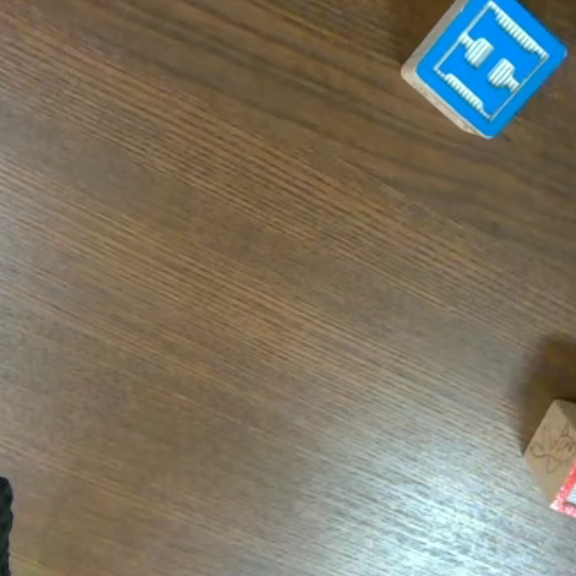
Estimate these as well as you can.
<question>Quick check: the block at pixel (481,64) wider than 2 inches?</question>
<answer>No.</answer>
<question>What's the range from the camera to the block at pixel (481,64) in inches? Number only.</question>
<answer>6.1</answer>
